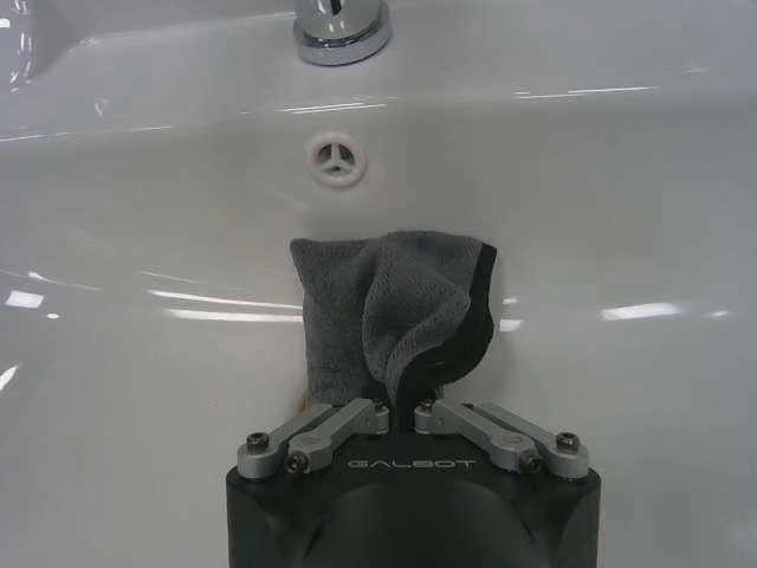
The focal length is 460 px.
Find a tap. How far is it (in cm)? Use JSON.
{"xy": [337, 32], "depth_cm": 20.9}
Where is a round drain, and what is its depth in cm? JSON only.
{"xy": [337, 162], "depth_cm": 21.0}
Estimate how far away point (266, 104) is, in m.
0.208
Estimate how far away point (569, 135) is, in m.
0.192
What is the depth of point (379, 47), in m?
0.213
